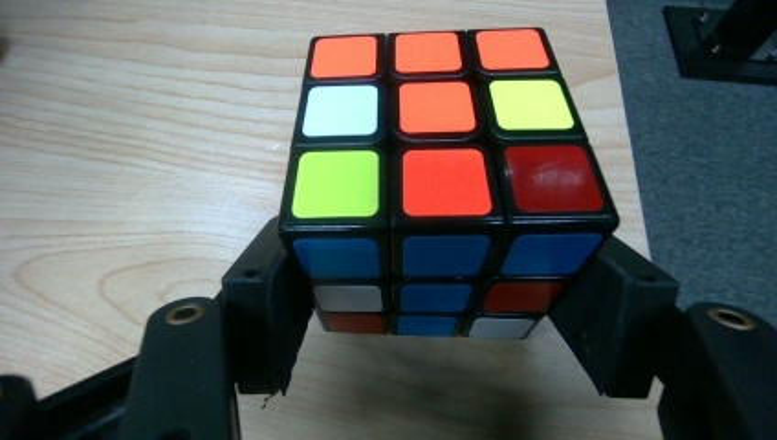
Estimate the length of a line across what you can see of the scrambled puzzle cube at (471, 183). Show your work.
True size ≈ 5.0 cm
Opposite edges: (286, 183), (603, 183)
Apparent size = 603 − 286 = 317 px
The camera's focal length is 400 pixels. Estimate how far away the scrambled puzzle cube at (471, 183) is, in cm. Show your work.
Depth = focal length × true size ÷ apparent size = 400 × 5.0 ÷ 317 = 6.3 cm
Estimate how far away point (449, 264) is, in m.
0.067
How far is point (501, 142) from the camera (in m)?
0.065
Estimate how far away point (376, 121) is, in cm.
6.8
